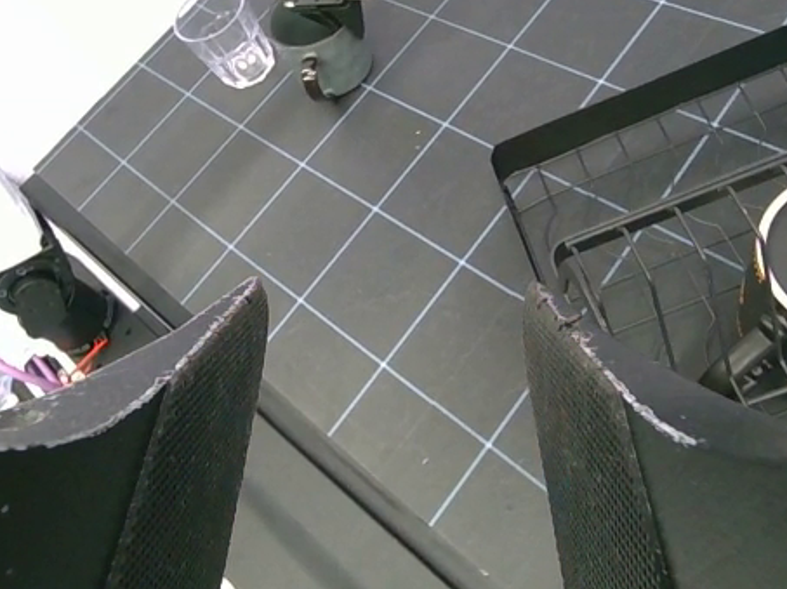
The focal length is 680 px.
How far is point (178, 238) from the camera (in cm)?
69.3
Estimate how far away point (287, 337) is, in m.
0.598
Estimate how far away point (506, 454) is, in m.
0.495
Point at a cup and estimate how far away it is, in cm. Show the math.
Position in the image: (219, 30)
Edge pixels: (202, 62), (251, 12)
Size in the image = sqrt((251 - 202)^2 + (62 - 12)^2) = 70 px
True size: about 7.7 cm
Depth = focal length * true size / size in the image = 680 * 7.7 / 70 = 74.8 cm
